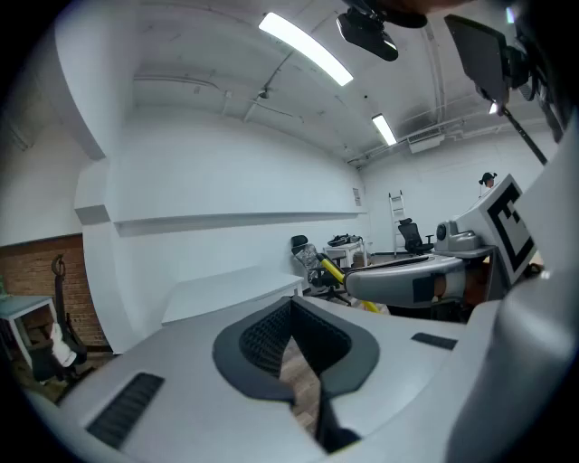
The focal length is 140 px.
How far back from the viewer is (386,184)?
3599 mm

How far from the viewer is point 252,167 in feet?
6.12

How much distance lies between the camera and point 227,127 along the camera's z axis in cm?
166.4

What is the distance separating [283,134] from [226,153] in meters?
1.28

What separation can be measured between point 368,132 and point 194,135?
11.483ft

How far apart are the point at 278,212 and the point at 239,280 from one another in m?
1.15

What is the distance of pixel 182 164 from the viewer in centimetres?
129.0

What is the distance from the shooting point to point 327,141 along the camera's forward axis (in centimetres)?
280.3

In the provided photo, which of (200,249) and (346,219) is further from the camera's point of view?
(346,219)

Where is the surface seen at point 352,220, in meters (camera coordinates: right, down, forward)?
(1.753, -0.280, 3.620)

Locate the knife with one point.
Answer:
(330, 269)

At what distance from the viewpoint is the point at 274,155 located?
212.9 cm

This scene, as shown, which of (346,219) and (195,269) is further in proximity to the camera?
(346,219)

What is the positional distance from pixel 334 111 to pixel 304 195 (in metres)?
1.72

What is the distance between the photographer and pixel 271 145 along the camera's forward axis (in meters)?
2.12

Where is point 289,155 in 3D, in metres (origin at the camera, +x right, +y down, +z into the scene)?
(-0.014, -1.391, 2.332)

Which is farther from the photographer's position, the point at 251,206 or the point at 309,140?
the point at 309,140

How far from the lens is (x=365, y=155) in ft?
10.54
